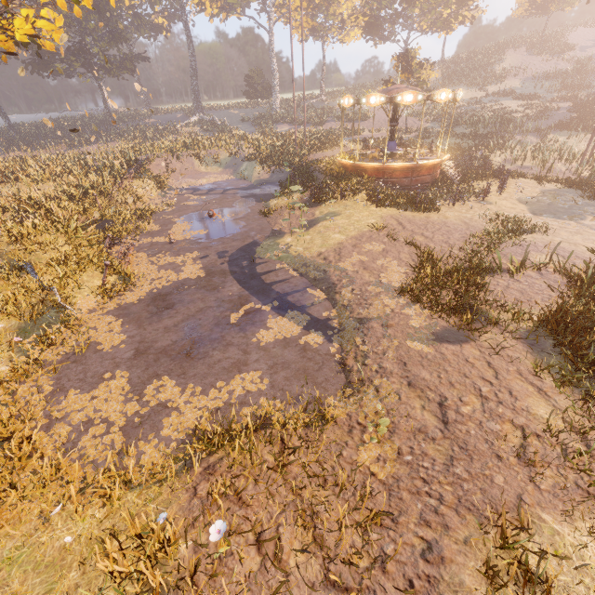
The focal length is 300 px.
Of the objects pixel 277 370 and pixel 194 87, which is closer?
pixel 277 370

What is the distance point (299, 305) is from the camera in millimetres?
9430

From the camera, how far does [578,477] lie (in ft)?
14.5

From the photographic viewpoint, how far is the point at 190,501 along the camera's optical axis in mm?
4324

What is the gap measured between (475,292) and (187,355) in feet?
26.4

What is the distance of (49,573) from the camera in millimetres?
3887

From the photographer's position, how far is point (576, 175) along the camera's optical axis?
1991cm

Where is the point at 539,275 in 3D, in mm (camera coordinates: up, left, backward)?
(680, -7543, -9266)

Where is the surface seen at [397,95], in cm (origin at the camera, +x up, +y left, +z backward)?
(1146, -566, -1686)

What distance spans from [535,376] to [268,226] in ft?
41.8

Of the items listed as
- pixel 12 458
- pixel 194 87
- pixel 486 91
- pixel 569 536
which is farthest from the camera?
pixel 194 87

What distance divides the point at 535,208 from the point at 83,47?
49.3 metres

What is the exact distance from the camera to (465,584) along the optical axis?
3.49 m

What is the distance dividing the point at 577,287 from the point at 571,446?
5.45 metres

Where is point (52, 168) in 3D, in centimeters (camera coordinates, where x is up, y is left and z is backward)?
(954, 1814, -2203)

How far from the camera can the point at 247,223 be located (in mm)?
16203

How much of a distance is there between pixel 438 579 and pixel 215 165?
31.1m

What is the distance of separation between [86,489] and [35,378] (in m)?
3.90

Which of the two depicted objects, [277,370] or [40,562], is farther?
[277,370]

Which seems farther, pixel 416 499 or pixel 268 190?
pixel 268 190

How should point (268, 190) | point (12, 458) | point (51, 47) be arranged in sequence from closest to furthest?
point (12, 458) < point (51, 47) < point (268, 190)

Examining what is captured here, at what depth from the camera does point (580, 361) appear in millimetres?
6055

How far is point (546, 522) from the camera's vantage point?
3.81 m
